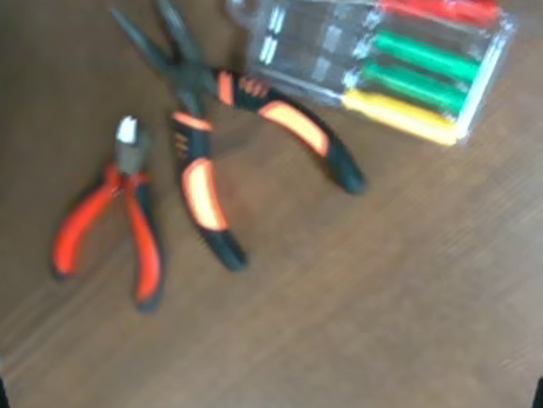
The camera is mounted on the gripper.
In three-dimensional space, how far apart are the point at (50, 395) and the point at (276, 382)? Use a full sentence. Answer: The point at (50, 395) and the point at (276, 382) sit about 6.2 inches from each other.
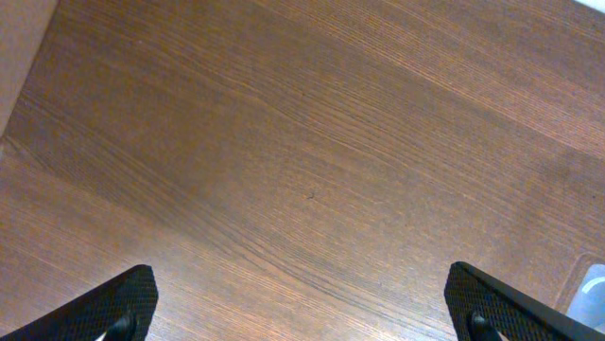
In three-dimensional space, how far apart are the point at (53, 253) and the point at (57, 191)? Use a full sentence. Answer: The point at (53, 253) and the point at (57, 191) sit about 2.8 inches from each other.
